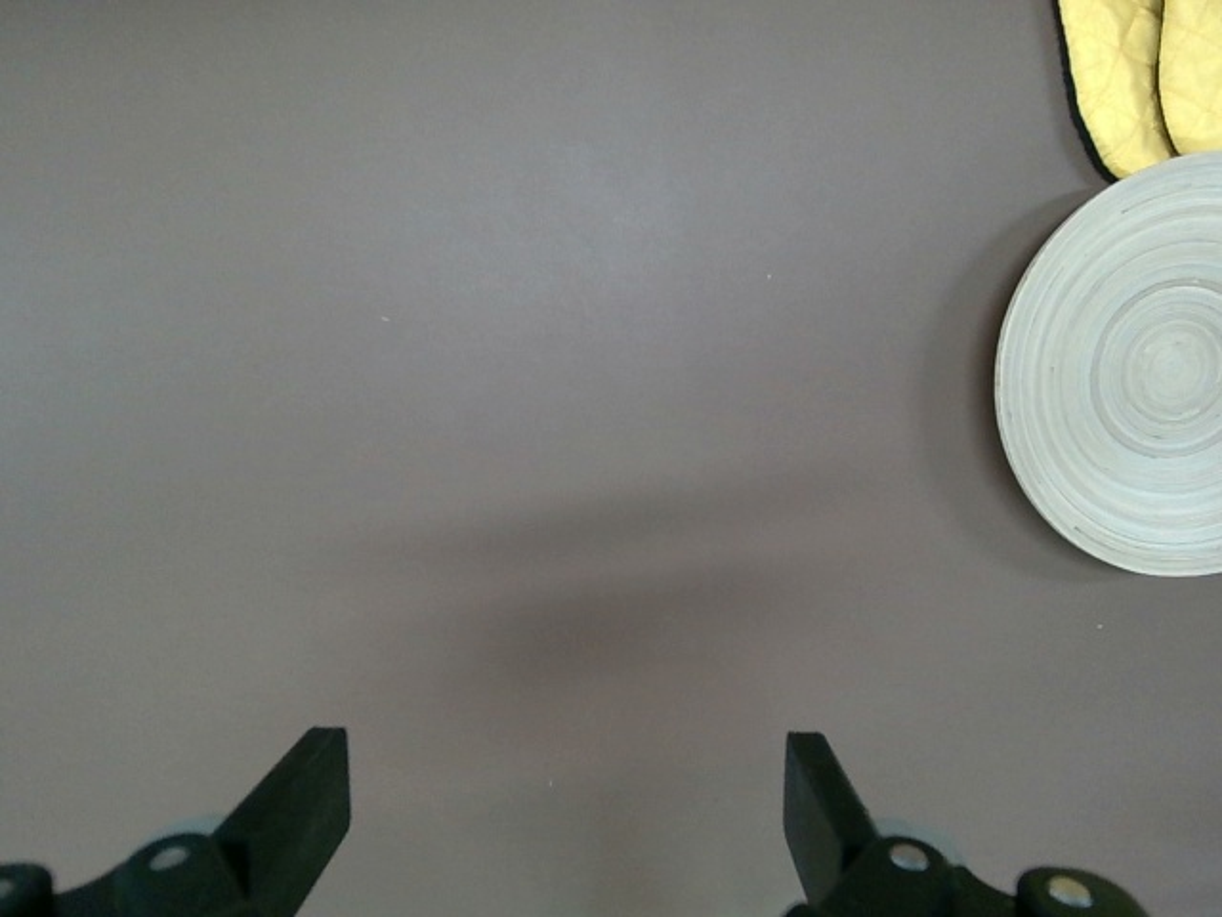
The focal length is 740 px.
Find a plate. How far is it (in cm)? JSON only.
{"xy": [1110, 352], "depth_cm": 53.6}
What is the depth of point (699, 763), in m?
0.596
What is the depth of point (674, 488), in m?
0.558
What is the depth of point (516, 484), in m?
0.553
